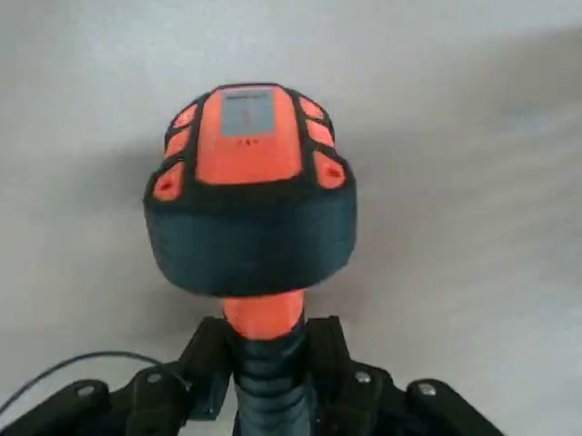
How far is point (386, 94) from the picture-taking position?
0.184 metres

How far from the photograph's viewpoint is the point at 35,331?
195mm

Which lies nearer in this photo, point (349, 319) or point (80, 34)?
point (80, 34)

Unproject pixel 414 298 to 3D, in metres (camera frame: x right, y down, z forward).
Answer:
(0.079, 0.050, 0.230)

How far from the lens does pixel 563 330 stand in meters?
0.264

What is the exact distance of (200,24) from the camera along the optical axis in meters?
0.160

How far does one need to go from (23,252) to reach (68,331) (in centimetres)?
5.2

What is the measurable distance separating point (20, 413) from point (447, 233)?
0.282 m

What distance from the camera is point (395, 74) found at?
0.597 ft

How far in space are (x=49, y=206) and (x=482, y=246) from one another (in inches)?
9.87

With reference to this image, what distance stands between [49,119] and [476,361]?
0.308m

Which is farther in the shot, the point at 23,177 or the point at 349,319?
the point at 349,319

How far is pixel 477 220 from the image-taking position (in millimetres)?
219

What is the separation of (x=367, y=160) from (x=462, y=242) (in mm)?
86

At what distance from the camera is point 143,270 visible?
19.4 centimetres

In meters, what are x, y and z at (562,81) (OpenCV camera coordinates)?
(0.152, -0.080, 0.198)

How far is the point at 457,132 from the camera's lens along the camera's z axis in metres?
0.198

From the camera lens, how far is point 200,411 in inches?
4.30

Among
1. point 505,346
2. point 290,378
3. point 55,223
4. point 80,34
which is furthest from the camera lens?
point 505,346

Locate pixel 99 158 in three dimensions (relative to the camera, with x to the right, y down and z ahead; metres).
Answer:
(-0.095, -0.031, 0.171)

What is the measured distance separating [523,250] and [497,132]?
8.5 centimetres

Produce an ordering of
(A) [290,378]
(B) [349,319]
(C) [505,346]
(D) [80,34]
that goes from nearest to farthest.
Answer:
(A) [290,378]
(D) [80,34]
(B) [349,319]
(C) [505,346]
